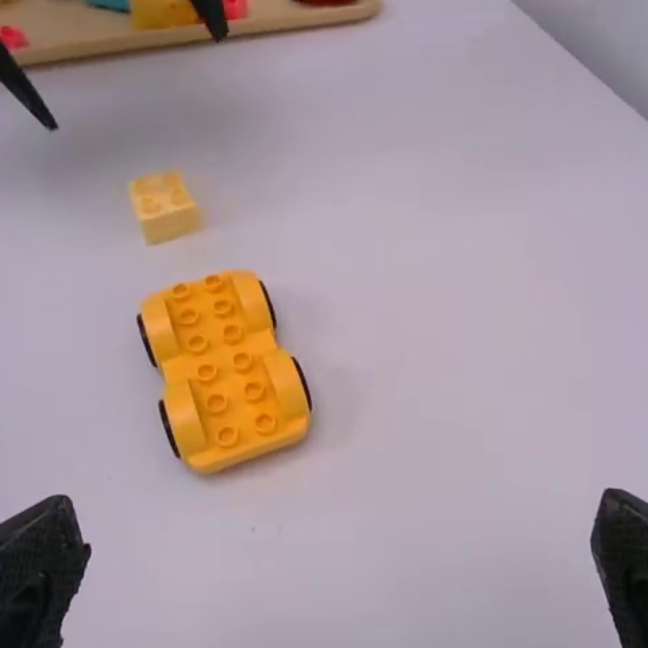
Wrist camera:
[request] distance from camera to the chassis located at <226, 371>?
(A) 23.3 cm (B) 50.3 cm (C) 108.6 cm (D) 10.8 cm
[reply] A
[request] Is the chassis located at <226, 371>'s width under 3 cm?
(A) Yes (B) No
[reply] B
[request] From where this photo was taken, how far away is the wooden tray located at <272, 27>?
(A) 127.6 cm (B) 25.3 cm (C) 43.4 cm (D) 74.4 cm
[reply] C
